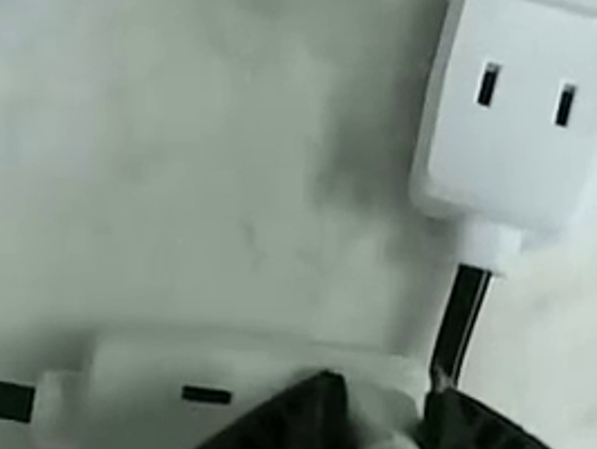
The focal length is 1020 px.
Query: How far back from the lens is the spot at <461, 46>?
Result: Looks like 6.1 in.
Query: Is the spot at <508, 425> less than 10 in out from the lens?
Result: Yes
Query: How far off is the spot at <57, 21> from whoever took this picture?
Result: The depth is 7.0 in.
